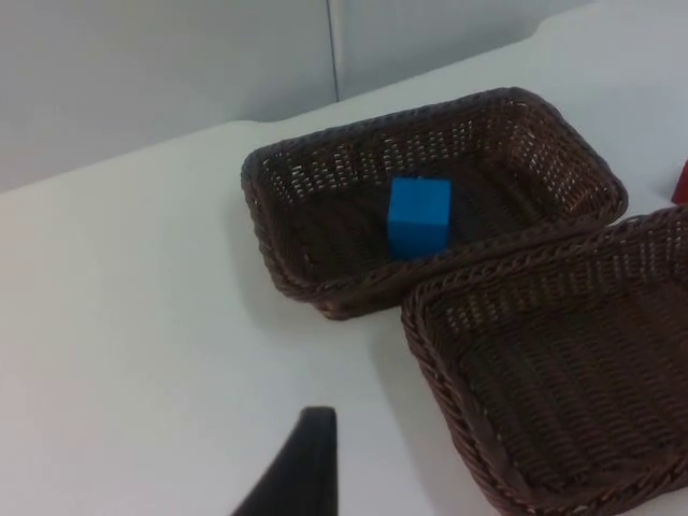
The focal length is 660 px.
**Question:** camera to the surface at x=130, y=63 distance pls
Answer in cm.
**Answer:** The camera is 65.9 centimetres from the surface at x=130, y=63.

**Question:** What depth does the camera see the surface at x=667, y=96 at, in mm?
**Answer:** About 725 millimetres from the camera.

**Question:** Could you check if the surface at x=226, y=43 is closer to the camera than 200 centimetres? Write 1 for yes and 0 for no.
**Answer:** 1

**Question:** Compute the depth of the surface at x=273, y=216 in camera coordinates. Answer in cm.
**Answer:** It's about 54.7 centimetres away.

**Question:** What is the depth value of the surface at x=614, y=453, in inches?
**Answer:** 17.6 inches from the camera.

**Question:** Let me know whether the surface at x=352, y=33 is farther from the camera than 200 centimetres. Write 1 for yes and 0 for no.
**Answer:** 0

